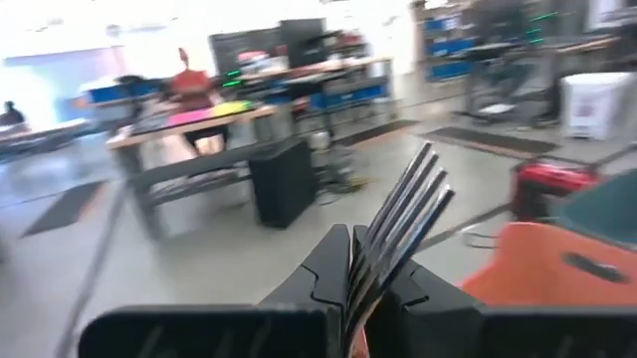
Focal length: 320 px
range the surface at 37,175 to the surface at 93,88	166.4 centimeters
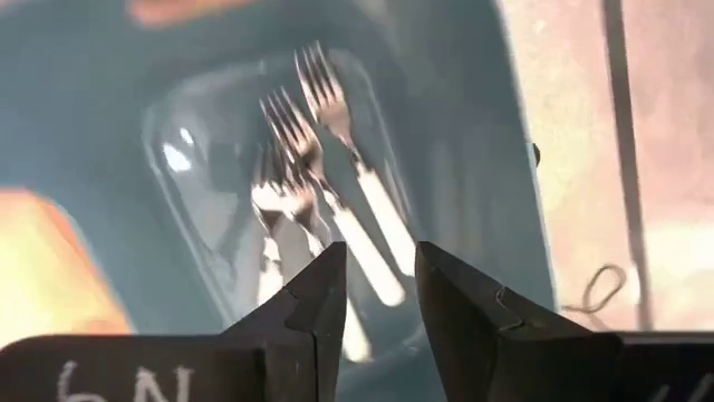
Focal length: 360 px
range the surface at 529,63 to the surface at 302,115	17.2 centimeters
